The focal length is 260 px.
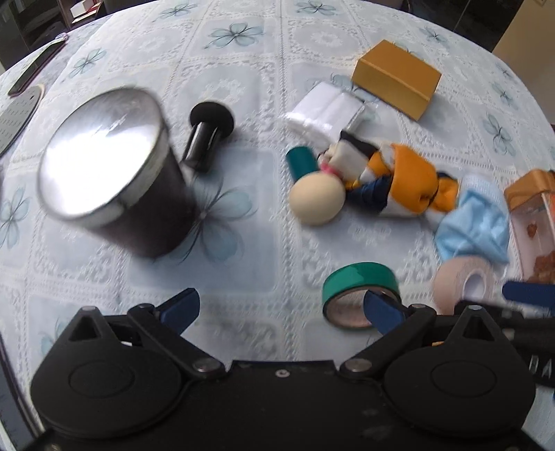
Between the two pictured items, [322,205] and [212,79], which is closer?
[322,205]

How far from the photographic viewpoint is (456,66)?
12.66 inches

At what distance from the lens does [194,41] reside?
0.272m

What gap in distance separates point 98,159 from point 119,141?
13mm

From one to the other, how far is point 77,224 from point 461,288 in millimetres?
238

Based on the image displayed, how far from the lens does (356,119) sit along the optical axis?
208 mm

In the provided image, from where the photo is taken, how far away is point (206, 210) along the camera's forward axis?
19.2 centimetres

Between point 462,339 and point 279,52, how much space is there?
333mm

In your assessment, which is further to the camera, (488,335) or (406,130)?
(406,130)

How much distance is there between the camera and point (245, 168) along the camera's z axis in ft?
0.679

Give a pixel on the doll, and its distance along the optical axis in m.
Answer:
(382, 180), 0.168 m

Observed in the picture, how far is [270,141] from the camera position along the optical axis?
0.218 m

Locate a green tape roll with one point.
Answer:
(359,288)

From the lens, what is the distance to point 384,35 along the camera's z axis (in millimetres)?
320

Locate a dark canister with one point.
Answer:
(114, 187)

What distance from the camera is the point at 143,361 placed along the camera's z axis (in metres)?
0.055

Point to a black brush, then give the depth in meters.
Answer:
[208, 135], 0.188 meters

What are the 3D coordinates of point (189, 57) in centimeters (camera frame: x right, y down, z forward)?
(-11.9, -21.3, 25.8)

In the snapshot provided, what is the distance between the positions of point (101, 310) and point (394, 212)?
236mm

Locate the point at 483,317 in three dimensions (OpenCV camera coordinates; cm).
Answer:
(7.7, 3.5, 7.4)

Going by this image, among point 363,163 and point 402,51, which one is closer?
point 363,163
